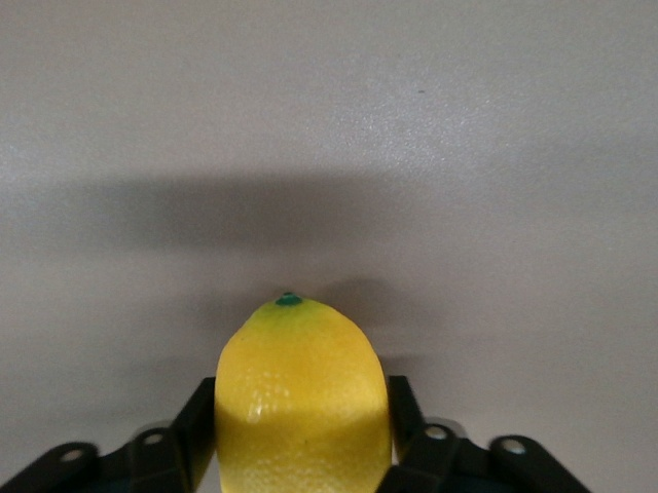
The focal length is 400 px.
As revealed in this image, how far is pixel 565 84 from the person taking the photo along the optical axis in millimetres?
140

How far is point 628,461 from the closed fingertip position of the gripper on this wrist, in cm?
14.2

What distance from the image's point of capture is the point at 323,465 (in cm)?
10.7

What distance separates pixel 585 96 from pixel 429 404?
0.430ft

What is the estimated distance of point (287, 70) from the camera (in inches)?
5.45

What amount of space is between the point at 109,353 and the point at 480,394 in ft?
0.495

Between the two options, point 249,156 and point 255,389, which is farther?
point 249,156

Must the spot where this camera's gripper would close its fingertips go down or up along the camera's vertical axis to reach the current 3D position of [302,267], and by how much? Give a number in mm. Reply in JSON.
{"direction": "up", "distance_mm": 52}

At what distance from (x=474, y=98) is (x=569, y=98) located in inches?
1.34

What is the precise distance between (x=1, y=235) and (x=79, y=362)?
5.6 cm

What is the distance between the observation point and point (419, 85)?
0.459 ft

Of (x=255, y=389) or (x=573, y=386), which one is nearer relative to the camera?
(x=255, y=389)

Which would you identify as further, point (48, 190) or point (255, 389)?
point (48, 190)

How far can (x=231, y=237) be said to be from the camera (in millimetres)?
149

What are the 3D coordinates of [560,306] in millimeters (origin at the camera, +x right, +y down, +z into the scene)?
(90, 23, 156)

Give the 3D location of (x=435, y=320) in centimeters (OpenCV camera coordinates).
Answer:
(4.1, 2.9, 15.6)

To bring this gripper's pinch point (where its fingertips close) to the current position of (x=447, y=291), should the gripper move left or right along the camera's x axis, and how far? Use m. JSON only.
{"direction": "right", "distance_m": 0.056}

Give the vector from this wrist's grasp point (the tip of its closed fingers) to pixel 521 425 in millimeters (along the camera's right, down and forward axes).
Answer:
(91, 15, 2)

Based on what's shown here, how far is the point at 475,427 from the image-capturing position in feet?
0.542

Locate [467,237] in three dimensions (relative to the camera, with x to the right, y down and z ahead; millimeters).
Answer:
(51, -4, 150)

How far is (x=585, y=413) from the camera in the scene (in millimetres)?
165

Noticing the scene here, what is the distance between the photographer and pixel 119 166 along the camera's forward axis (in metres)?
0.144

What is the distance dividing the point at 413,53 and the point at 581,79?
6.1 centimetres

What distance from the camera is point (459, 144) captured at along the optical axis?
0.471ft

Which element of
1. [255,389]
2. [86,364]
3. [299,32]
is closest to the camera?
[255,389]

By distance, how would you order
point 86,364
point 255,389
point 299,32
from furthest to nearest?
point 86,364
point 299,32
point 255,389
